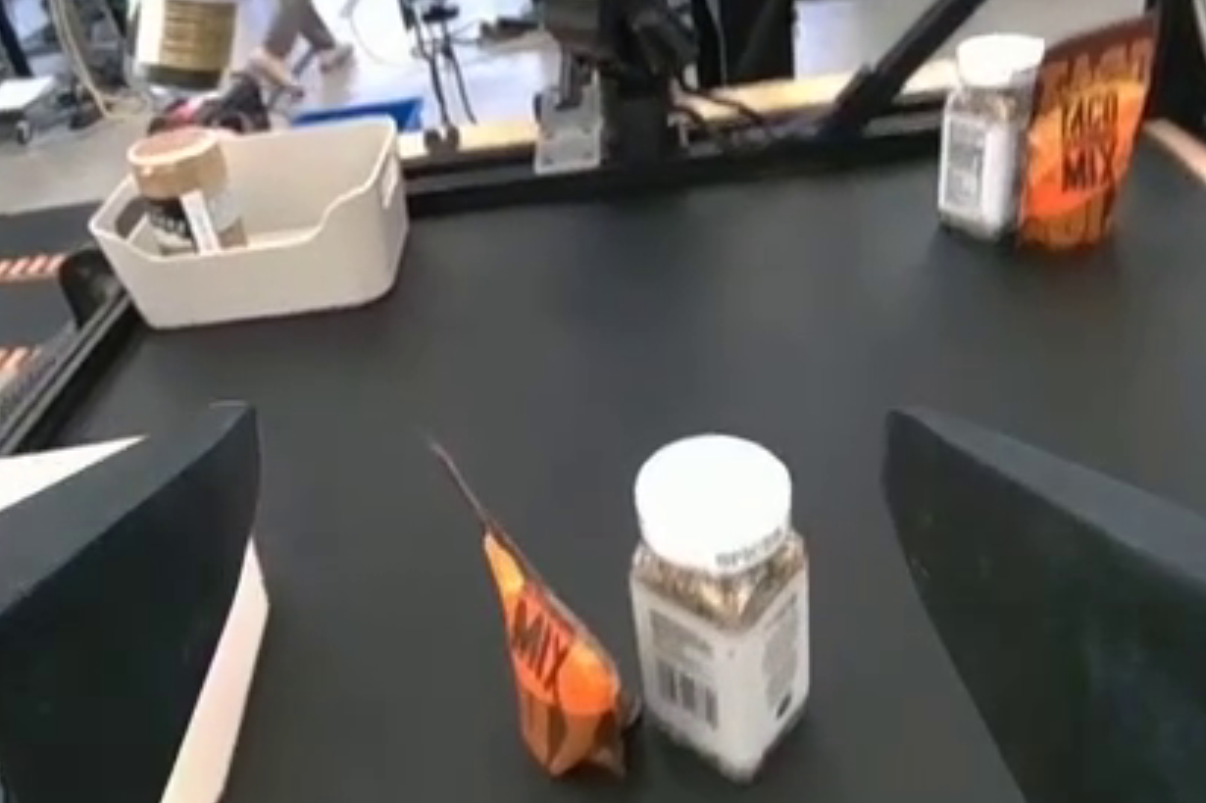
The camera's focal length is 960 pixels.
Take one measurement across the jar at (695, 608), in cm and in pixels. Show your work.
Actual size: about 5.3 cm
Edges: (633, 608), (807, 608)
Apparent size = 807 - 633 = 174 px
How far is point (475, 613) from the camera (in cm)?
39.2
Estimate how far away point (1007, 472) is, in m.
0.086
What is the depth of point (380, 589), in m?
0.413
